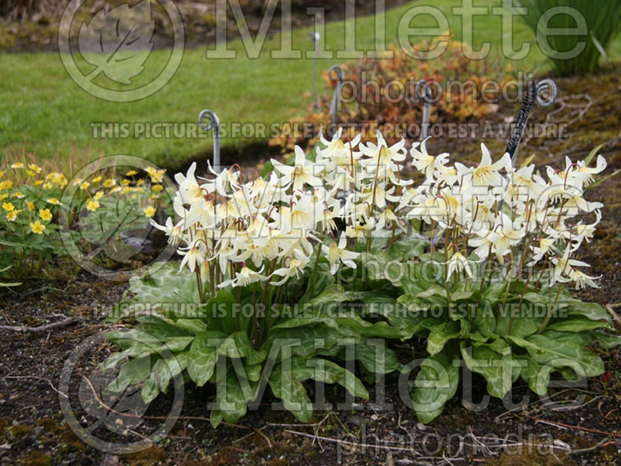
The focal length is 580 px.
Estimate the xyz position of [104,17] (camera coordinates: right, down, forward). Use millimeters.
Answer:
(-2878, -3001, 8218)

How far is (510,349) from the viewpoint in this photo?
2225mm

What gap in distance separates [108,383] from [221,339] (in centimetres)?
53

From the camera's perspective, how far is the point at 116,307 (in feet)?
7.73

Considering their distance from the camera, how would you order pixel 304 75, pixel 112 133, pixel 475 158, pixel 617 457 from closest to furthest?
1. pixel 617 457
2. pixel 475 158
3. pixel 112 133
4. pixel 304 75

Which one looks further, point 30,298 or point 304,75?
point 304,75

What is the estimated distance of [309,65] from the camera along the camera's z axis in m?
8.03

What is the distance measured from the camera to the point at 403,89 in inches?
225

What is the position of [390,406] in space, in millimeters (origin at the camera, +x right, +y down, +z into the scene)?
(312, 676, 2275)

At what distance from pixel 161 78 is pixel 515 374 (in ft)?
19.7

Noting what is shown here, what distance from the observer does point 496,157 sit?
4.77m

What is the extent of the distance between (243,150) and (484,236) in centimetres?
399

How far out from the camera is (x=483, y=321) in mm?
2384

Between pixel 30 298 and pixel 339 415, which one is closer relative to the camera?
pixel 339 415

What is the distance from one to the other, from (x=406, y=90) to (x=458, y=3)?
17.6ft

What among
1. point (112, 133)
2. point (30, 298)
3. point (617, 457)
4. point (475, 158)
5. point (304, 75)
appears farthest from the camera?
point (304, 75)

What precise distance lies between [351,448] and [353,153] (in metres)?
1.11

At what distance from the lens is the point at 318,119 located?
18.0ft

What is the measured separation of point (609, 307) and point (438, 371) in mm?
1045

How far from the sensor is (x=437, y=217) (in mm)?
2194

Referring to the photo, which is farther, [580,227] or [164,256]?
[164,256]

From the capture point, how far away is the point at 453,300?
2317 millimetres

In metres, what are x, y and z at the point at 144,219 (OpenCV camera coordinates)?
(-1.01, -0.08, 3.57)
